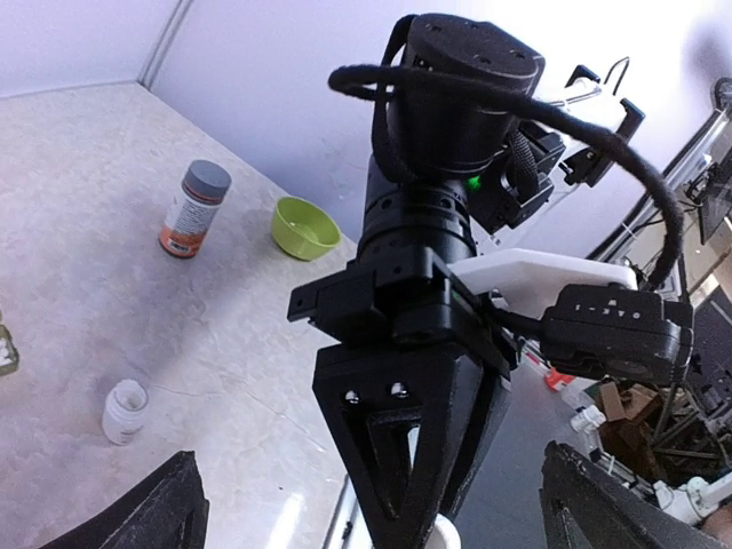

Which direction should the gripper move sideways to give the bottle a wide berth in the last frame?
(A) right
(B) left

(A)

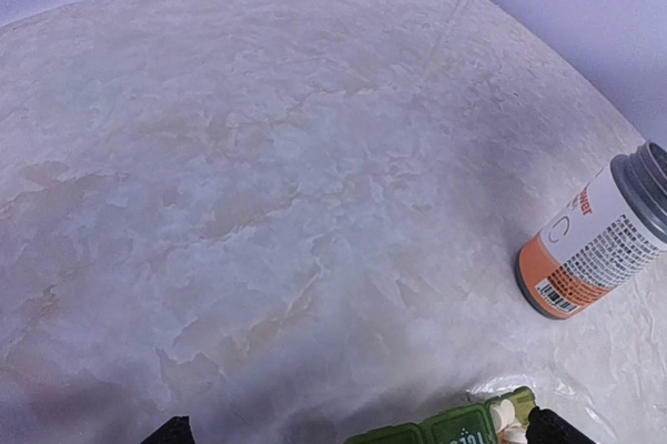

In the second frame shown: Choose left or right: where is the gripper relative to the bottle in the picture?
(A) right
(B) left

(B)

